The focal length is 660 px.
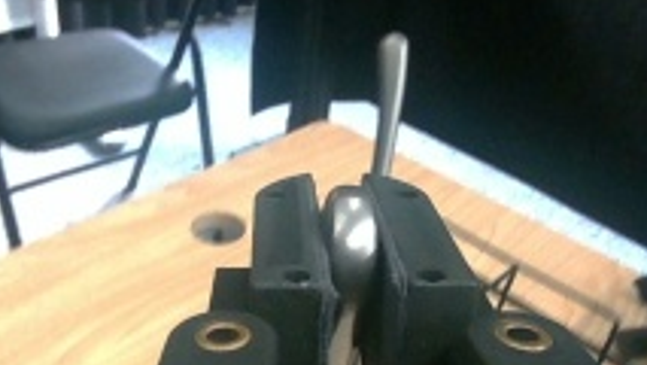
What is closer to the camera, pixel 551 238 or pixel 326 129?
pixel 551 238

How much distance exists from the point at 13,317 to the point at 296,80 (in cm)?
127.5

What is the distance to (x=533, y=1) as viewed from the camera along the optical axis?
1442mm

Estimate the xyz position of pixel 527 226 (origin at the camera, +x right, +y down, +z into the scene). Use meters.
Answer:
(0.195, 0.043, 0.653)

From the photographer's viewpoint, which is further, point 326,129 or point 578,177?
point 578,177

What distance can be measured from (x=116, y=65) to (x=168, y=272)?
2.701 feet

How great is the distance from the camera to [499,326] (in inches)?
3.00

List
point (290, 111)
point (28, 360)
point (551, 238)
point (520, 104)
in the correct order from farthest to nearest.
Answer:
point (290, 111)
point (520, 104)
point (551, 238)
point (28, 360)

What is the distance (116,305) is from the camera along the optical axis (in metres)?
0.49

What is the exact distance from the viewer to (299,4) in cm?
157.4

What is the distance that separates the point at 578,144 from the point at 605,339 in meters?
1.00

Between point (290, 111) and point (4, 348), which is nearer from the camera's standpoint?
point (4, 348)

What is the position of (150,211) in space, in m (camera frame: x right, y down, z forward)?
(-0.161, 0.027, 0.600)

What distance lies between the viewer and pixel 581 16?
1379 mm

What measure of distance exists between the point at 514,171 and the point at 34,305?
1.31 meters

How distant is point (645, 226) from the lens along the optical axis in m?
1.41

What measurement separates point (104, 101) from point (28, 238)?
1.594ft

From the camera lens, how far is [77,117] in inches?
42.85

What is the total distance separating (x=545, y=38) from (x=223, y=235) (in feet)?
3.56

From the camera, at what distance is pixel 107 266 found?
53.1cm

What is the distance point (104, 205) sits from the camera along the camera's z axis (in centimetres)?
157.1

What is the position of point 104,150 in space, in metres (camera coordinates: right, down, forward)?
(-0.599, -0.087, 1.767)

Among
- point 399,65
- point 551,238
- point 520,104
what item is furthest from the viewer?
point 520,104
